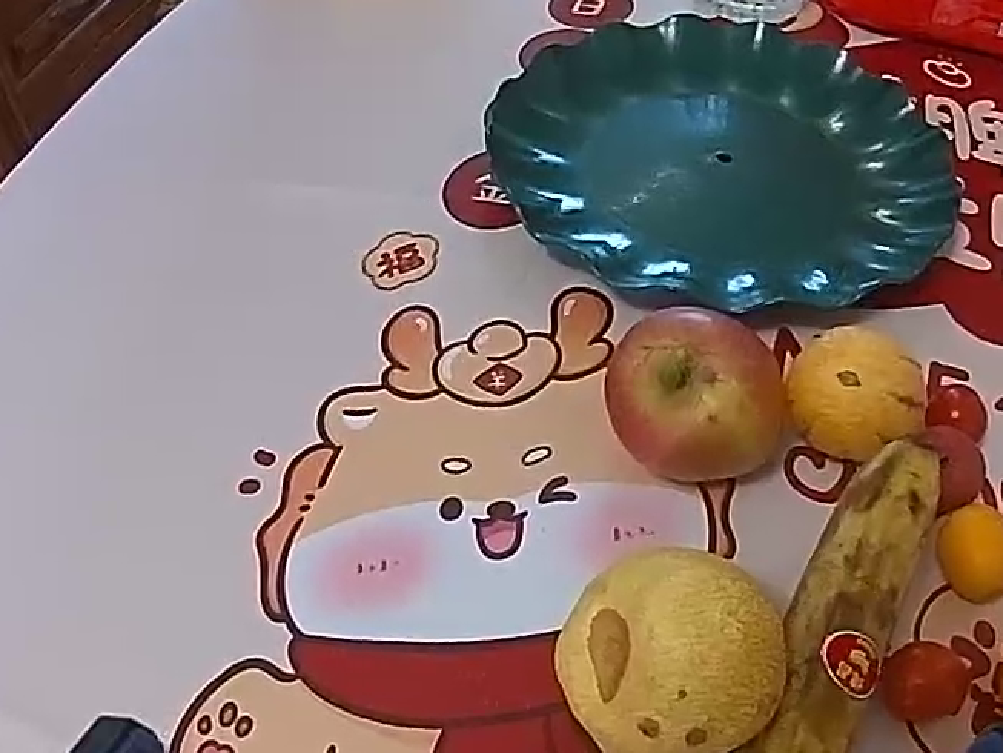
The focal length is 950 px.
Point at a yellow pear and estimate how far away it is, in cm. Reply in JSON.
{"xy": [671, 656], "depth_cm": 25.4}
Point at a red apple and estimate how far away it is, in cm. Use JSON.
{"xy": [691, 395], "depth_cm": 32.4}
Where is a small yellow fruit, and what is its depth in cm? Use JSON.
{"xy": [854, 386], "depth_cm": 33.3}
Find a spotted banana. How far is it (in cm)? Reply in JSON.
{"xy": [845, 649], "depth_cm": 27.9}
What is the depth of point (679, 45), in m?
0.508
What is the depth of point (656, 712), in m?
0.254
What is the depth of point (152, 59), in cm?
55.7
